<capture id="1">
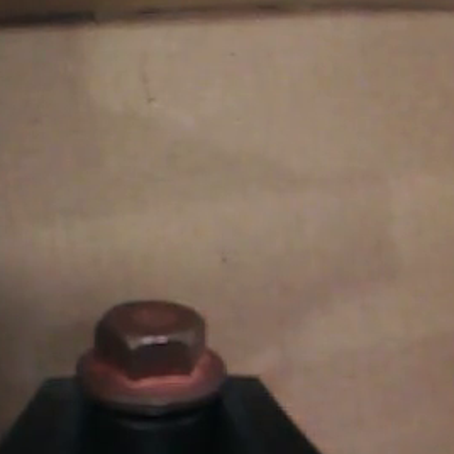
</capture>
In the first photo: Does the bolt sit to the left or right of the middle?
left
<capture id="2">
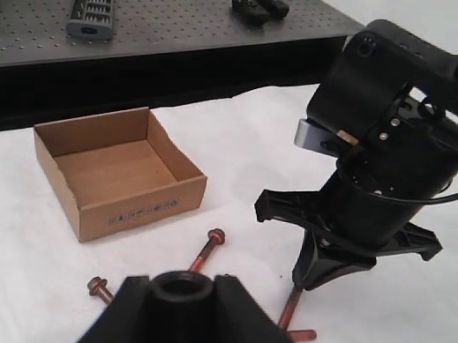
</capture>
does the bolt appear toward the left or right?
left
